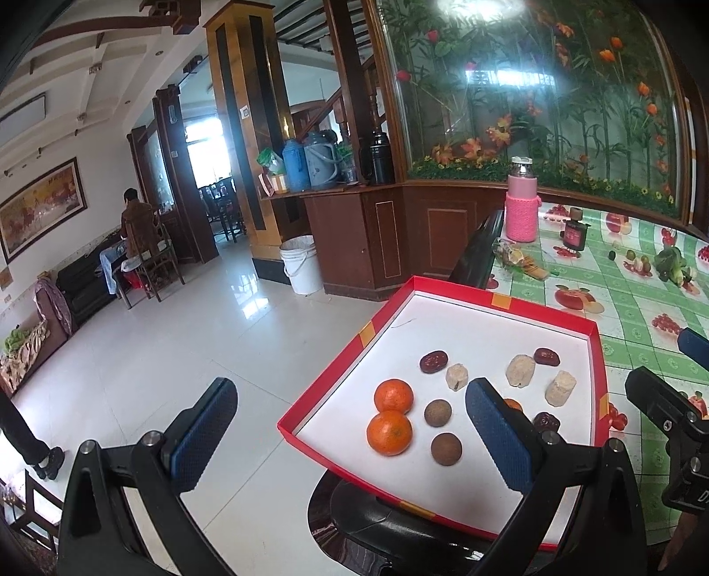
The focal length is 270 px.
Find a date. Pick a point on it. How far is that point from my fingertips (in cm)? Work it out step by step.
Where the fingertips would meet: at (351, 370), depth ≈ 13.1 cm
Date: at (433, 361), depth ≈ 24.6 cm
Forward = object depth - fingertip depth = 24.6 - 13.1 = 11.5 cm
Right of the fingertips ≈ 7.7 cm
Down from the fingertips ≈ 2.4 cm
Straight-line distance = √(forward² + right² + down²) = √(11.5² + 7.7² + 2.4²) = 14.0 cm
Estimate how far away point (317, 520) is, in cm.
17.2
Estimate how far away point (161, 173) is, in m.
2.979
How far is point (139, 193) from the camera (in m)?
3.315
